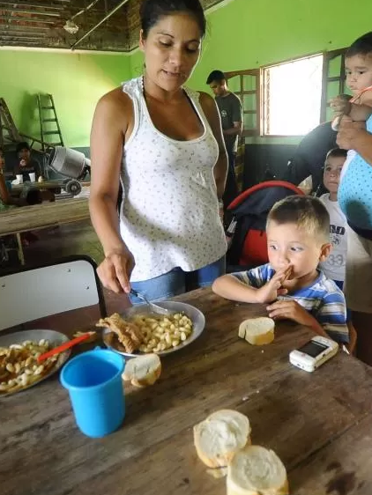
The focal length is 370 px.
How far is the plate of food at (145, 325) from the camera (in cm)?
110.1
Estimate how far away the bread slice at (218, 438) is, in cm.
71.1
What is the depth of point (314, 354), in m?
0.97
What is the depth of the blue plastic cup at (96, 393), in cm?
77.8
